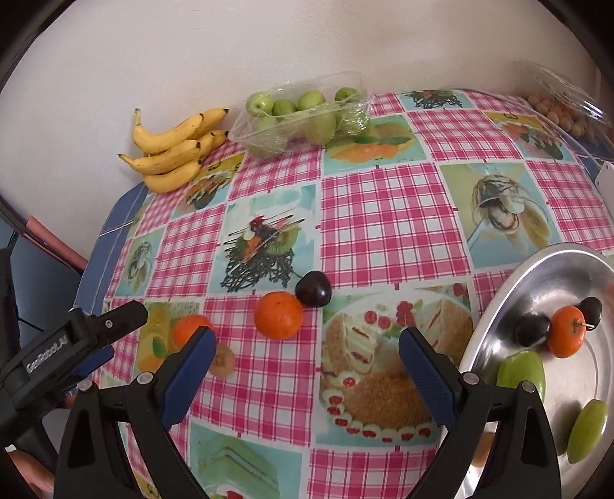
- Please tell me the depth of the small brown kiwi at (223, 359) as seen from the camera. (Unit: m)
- roughly 0.16 m
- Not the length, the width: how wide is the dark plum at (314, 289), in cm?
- roughly 3 cm
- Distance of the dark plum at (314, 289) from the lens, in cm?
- roughly 17 cm
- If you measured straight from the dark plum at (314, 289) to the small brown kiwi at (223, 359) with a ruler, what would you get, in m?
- roughly 0.09 m
